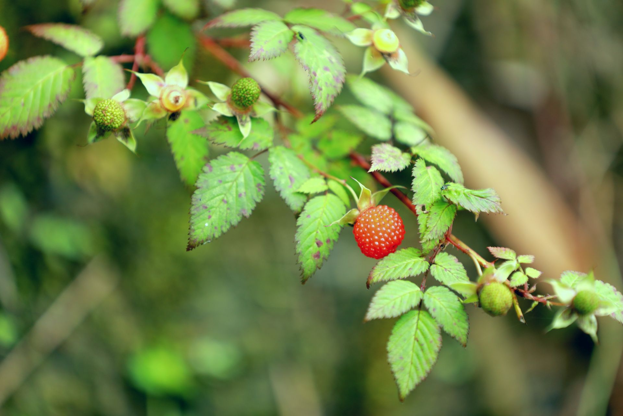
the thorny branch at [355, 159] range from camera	18 cm
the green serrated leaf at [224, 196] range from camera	15 cm
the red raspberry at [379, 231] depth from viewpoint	14 cm
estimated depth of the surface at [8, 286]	25 cm
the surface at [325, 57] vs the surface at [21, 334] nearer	the surface at [325, 57]
